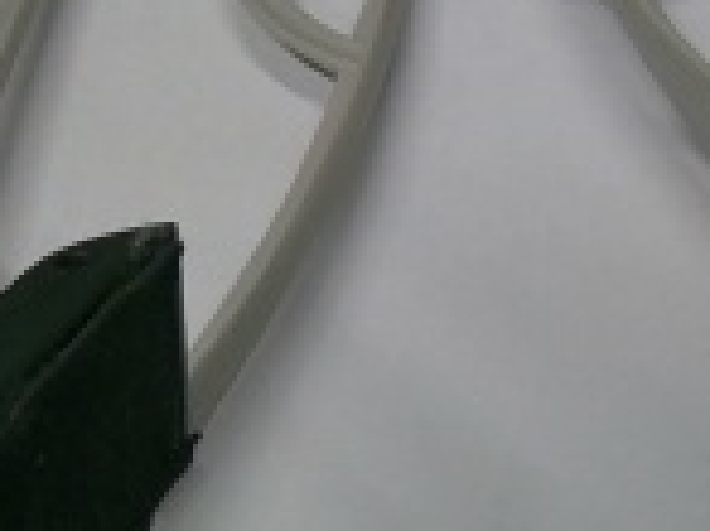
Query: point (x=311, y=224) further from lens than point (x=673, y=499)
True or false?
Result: True.
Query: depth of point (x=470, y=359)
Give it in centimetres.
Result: 19.1
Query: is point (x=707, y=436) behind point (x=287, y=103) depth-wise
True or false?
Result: False.
